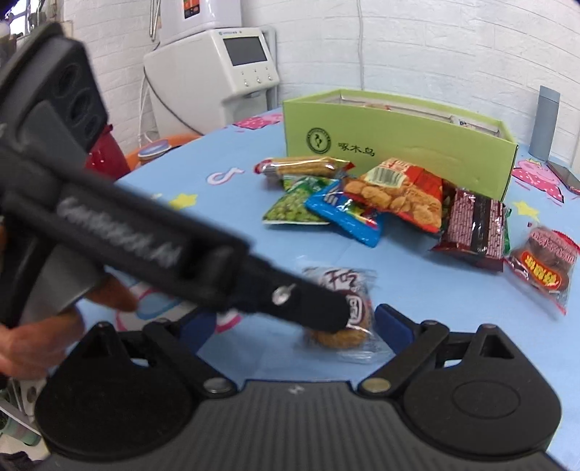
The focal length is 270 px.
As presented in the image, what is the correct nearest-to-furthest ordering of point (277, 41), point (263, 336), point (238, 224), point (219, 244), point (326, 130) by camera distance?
point (219, 244)
point (263, 336)
point (238, 224)
point (326, 130)
point (277, 41)

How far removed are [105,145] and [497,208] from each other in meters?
0.70

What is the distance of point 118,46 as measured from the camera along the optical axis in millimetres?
654

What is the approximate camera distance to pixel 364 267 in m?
0.21

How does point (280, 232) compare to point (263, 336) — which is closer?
point (263, 336)

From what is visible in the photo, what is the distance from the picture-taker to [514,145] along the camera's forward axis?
187 millimetres

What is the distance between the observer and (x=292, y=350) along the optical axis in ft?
0.51

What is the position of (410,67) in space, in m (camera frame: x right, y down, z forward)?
(0.306, -0.479, 0.584)

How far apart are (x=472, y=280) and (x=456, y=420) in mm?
182

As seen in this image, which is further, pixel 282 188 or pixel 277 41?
pixel 277 41

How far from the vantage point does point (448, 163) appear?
24.4 centimetres

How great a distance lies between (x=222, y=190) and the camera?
1.060 ft

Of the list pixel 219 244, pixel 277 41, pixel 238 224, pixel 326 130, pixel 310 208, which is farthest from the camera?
pixel 277 41

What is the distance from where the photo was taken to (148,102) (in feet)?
2.87

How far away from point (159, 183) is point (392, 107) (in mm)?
383

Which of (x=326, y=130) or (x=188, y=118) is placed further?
(x=188, y=118)

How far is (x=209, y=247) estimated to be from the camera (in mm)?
56

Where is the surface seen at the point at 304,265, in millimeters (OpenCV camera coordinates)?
(4, 19, 212)

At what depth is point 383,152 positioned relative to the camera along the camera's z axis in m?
0.28

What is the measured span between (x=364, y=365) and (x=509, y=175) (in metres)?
0.23

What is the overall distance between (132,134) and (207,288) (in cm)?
117.0

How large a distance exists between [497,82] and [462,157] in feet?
1.78

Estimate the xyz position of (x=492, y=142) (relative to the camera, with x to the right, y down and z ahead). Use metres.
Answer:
(0.188, -0.096, 0.201)
